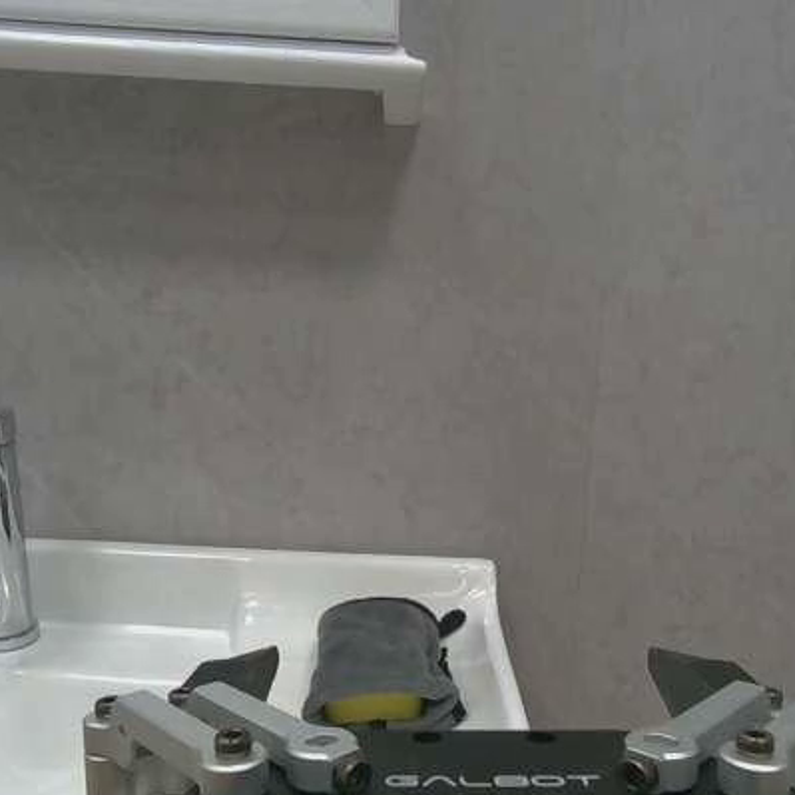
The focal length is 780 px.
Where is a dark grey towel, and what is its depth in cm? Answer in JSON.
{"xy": [377, 642], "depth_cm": 55.1}
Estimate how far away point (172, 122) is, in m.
0.63
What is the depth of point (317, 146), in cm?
64.1
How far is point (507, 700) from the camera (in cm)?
50.4
